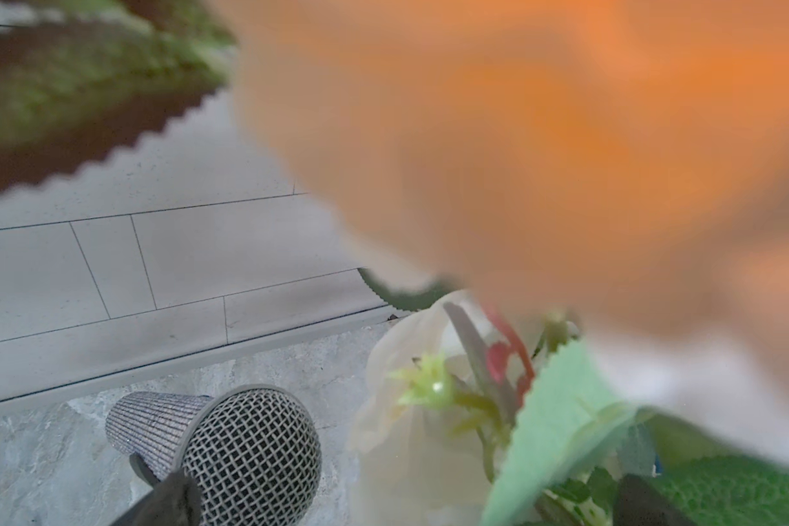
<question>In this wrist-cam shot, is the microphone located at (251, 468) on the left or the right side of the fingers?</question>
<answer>left</answer>
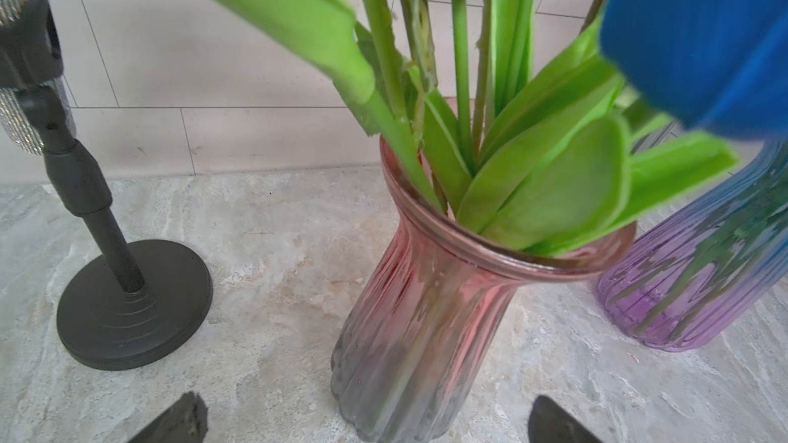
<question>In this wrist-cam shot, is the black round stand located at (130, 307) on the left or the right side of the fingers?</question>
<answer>left</answer>
